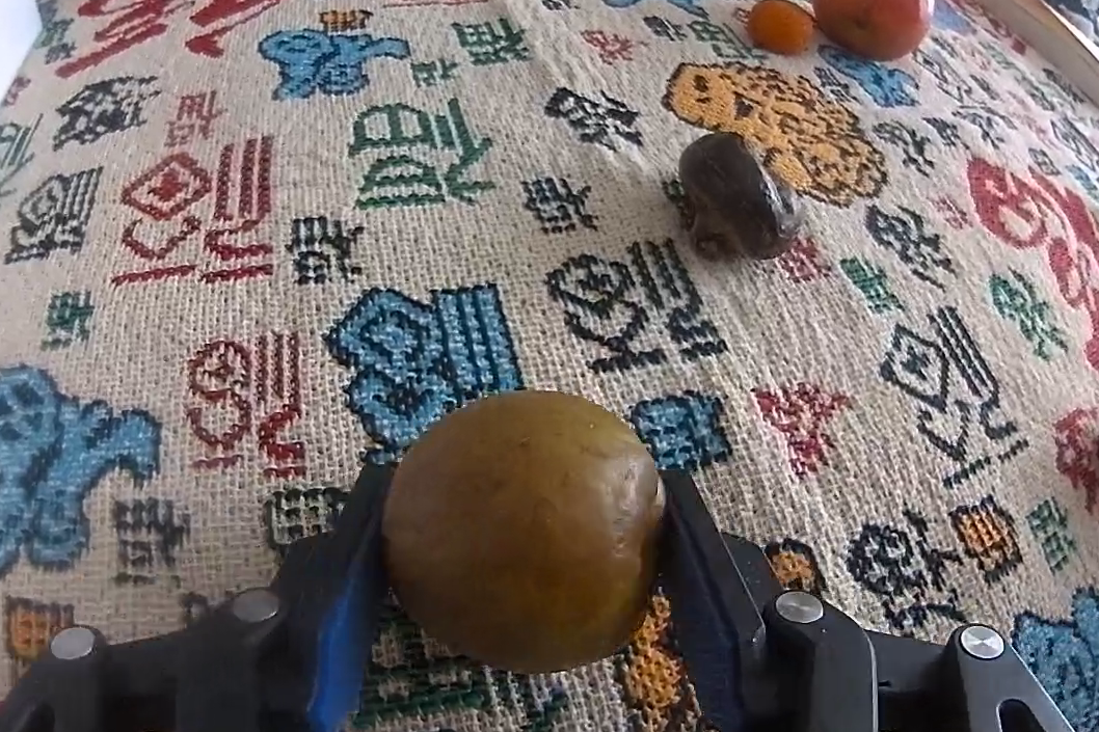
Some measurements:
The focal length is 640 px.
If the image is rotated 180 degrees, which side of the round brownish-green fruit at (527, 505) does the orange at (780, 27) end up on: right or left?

Left

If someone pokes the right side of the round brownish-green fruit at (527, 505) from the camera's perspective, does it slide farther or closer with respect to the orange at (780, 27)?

Farther

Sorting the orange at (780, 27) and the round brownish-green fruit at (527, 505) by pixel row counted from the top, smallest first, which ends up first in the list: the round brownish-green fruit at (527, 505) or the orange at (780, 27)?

The orange

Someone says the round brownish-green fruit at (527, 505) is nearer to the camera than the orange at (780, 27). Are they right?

Yes

